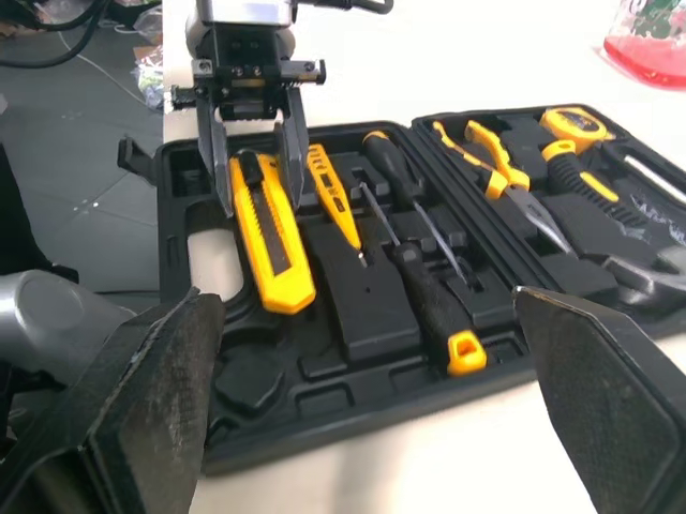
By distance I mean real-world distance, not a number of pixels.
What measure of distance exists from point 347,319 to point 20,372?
0.339m

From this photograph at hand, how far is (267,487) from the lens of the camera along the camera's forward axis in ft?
0.564

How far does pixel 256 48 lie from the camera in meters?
0.229

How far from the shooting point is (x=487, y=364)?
20.1cm

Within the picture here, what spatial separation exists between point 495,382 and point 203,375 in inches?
5.97

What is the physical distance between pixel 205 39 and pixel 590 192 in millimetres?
267

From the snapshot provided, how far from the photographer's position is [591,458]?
0.236 ft

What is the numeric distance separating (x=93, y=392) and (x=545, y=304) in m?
0.083

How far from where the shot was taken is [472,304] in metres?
0.221

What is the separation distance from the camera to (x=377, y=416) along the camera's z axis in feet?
0.598

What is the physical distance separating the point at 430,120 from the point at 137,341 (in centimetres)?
32.3

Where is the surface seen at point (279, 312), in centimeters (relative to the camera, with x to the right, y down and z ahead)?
(-3.1, 2.7, 21.0)

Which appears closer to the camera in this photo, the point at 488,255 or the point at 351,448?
the point at 351,448

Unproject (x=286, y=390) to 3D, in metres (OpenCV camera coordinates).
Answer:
(-0.026, 0.061, 0.192)

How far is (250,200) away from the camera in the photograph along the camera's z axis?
23.9cm

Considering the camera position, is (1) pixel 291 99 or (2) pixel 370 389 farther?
(1) pixel 291 99

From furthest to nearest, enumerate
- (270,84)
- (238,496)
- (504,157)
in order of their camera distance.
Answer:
(504,157)
(270,84)
(238,496)

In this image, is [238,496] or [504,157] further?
[504,157]

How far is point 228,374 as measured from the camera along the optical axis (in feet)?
0.630

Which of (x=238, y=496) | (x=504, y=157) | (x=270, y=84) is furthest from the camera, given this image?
(x=504, y=157)

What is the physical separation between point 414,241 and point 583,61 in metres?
0.456

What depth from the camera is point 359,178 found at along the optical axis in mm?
306

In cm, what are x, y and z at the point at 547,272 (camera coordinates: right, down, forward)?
(11.4, 0.8, 23.4)
